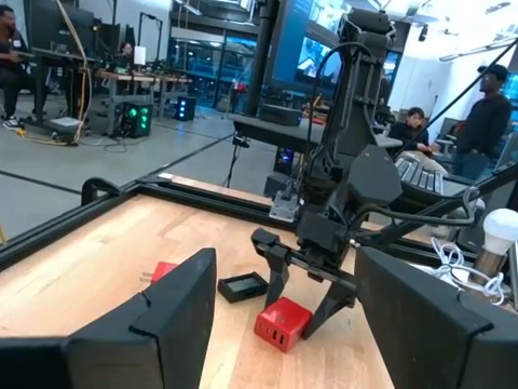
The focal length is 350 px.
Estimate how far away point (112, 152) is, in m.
3.96
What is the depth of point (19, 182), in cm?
272.2
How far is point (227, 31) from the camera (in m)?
5.29
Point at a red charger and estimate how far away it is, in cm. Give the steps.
Position in the image: (282, 322)
Edge pixels: (269, 343), (294, 301)
Span in the image = sqrt((294 - 269)^2 + (343 - 301)^2) = 49 px
True span ≈ 5.8 cm
Distance from the camera = focal length * true span / span in the image = 350 * 5.8 / 49 = 41.4 cm
